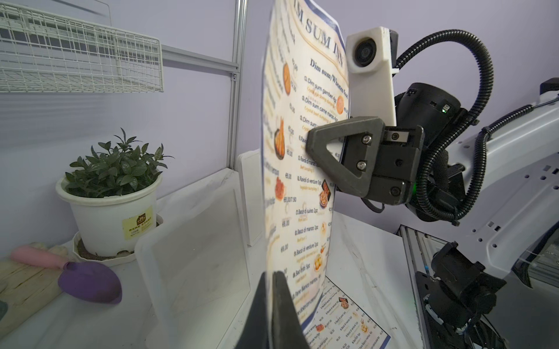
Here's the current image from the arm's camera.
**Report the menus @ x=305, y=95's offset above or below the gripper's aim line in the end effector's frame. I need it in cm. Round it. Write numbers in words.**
up by seven centimetres

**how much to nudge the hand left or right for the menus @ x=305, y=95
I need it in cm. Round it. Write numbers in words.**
right by two centimetres

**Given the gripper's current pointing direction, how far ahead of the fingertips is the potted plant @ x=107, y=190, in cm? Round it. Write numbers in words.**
twenty-four centimetres

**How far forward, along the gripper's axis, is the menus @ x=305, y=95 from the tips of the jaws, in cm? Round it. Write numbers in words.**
eight centimetres

